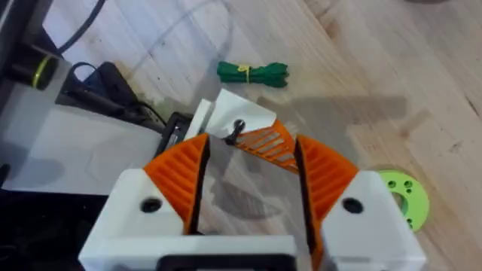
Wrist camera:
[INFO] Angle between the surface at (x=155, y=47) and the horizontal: 0°
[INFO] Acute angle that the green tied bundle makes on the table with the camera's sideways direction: 7°
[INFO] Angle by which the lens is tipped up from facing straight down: 15°
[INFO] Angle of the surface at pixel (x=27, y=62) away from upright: 53°
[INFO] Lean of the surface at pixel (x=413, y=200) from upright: 90°
